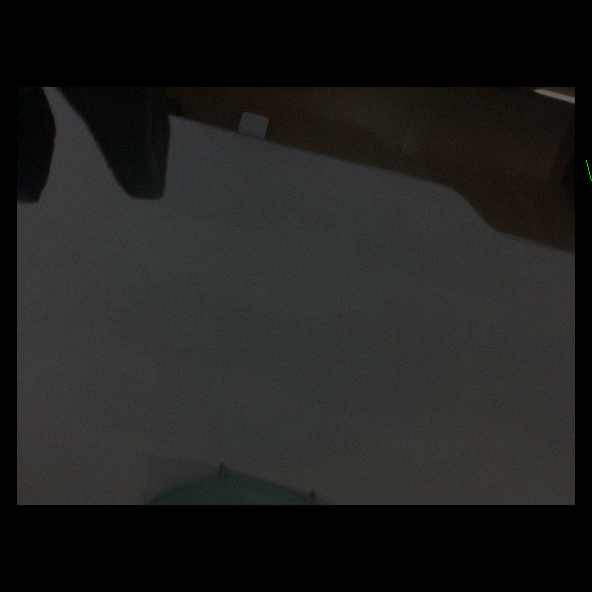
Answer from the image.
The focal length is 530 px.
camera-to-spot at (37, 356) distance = 0.461 m
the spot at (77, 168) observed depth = 0.406 m
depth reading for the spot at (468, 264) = 0.408 m
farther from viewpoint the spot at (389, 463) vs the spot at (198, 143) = the spot at (389, 463)
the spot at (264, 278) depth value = 0.423 m
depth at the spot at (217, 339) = 0.444 m
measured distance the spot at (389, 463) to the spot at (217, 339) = 0.187 m
